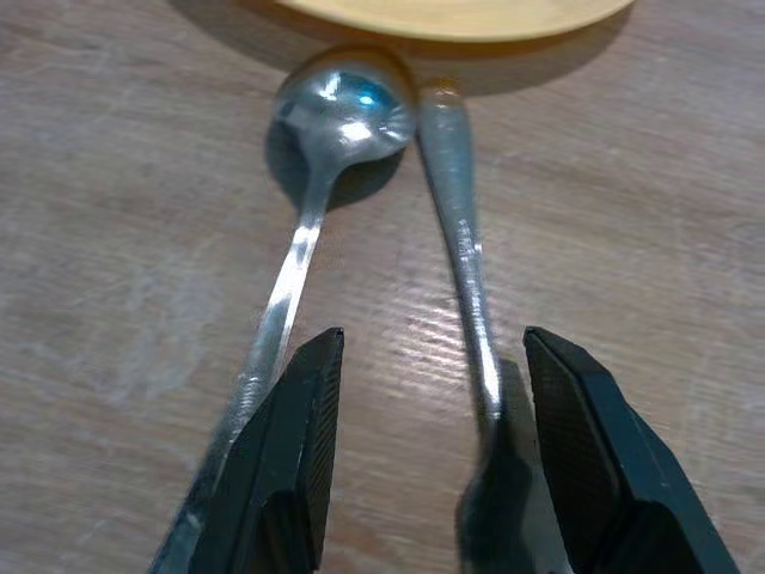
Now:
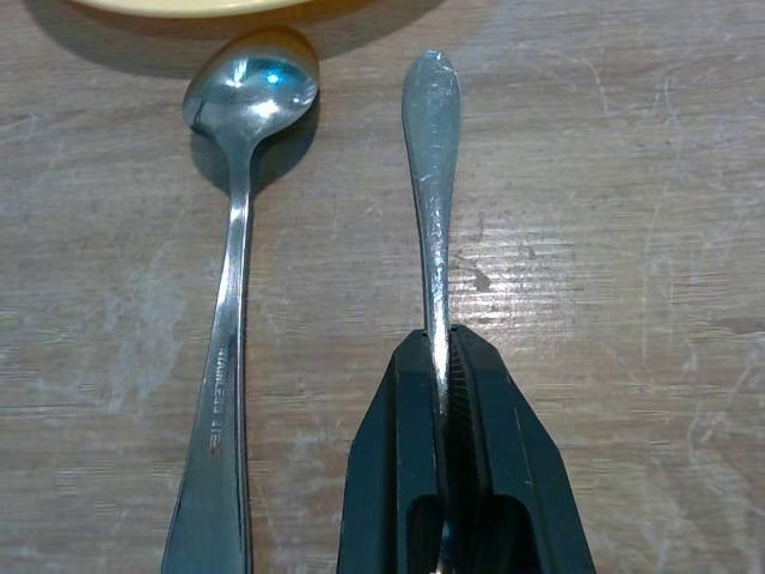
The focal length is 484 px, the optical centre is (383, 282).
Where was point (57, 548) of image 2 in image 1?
[9, 544]
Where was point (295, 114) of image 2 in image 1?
[389, 148]
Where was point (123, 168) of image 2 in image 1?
[189, 138]
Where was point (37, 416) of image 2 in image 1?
[25, 384]
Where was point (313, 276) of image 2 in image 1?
[363, 319]
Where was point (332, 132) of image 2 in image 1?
[415, 175]
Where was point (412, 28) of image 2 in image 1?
[515, 97]
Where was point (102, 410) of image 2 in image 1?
[101, 398]
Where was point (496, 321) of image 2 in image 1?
hidden
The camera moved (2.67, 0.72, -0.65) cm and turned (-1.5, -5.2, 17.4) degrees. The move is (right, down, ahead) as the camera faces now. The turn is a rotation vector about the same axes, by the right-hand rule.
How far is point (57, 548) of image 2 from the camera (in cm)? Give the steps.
Same point in image 1: (9, 544)
Lens distortion: small
With the camera's turn undone = (9, 544) rotated by (1.5, 5.2, -17.4) degrees = (164, 600)
Shift in x = 164 - 57 = 107 px
Pixels from centre = 164 - 383 = -219 px
Depth = (focal length × move right - pixels from centre × move ahead) / shift = (484 × 2.67 - (-219) × (-0.65)) / 107 = (1292.28 - 142.35) / 107 = 1149.93 / 107 = 10.7 cm
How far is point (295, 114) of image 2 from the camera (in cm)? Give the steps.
Same point in image 1: (389, 148)
Lens distortion: small
With the camera's turn undone = (389, 148) rotated by (1.5, 5.2, -17.4) degrees = (390, 132)
Shift in x = 390 - 295 = 95 px
Pixels from centre = 390 - 383 = 7 px
Depth = (focal length × move right - pixels from centre × move ahead) / shift = (484 × 2.67 - 7 × (-0.65)) / 95 = (1292.28 - (-4.55)) / 95 = 1296.83 / 95 = 13.7 cm
